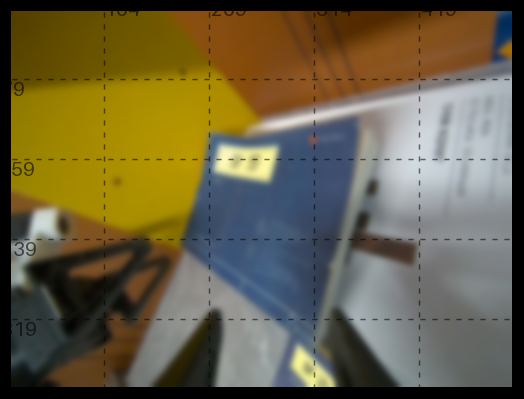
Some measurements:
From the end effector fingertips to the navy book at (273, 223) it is 8 centimeters.
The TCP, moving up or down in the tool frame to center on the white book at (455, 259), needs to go 1 centimeter up.
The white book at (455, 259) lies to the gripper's right.
